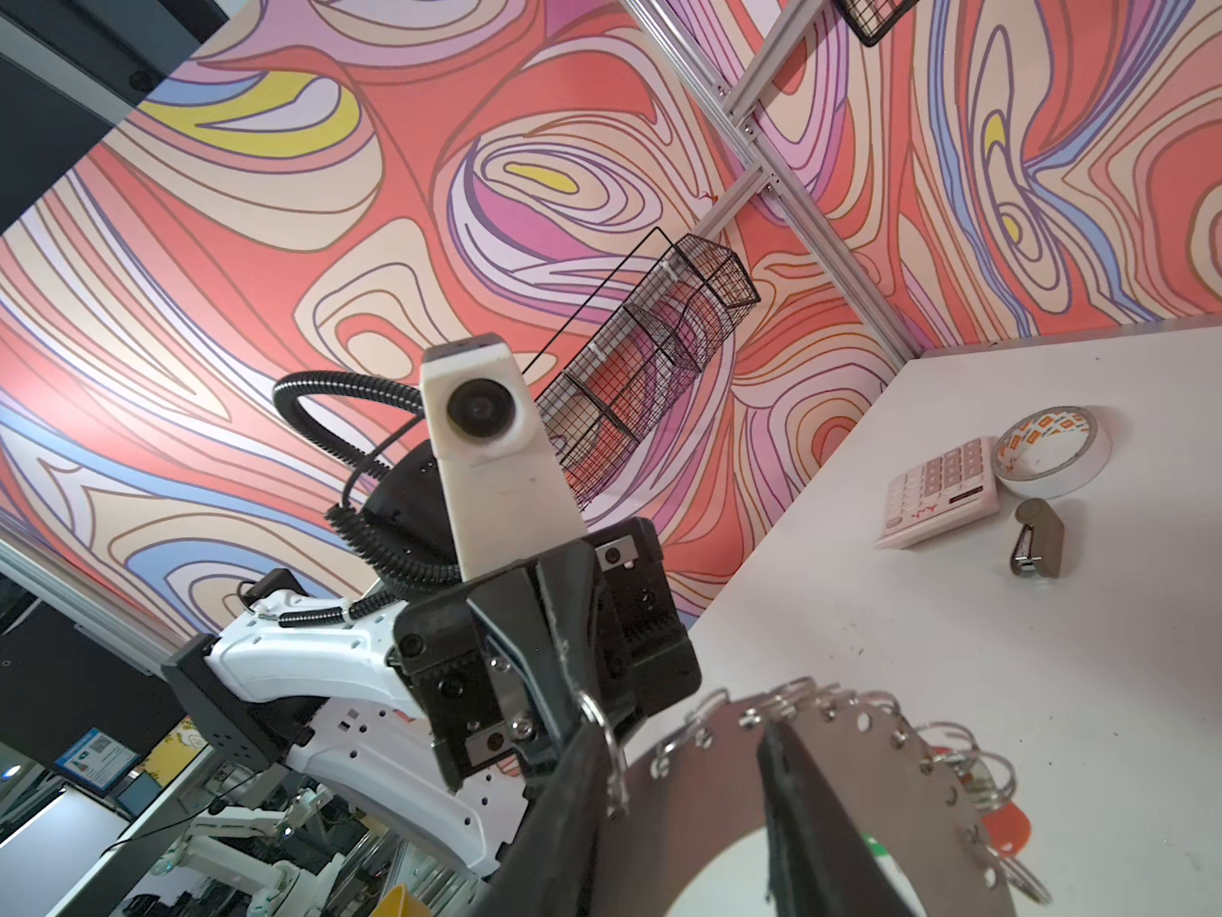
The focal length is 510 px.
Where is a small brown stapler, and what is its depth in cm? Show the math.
Position in the image: (1038, 539)
Edges: (1034, 574), (1041, 500)
Span in pixels = √((1041 − 1034)² + (574 − 500)²) = 74 px
Real span ≈ 6.1 cm
Distance = focal length × real span / span in pixels = 510 × 6.1 / 74 = 42.0 cm
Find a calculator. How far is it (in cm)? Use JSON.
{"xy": [939, 491], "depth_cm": 53.8}
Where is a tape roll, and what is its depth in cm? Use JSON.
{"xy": [1049, 444], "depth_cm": 47.9}
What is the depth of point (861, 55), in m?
0.575
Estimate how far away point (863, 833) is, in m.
0.110
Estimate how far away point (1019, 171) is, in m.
0.535
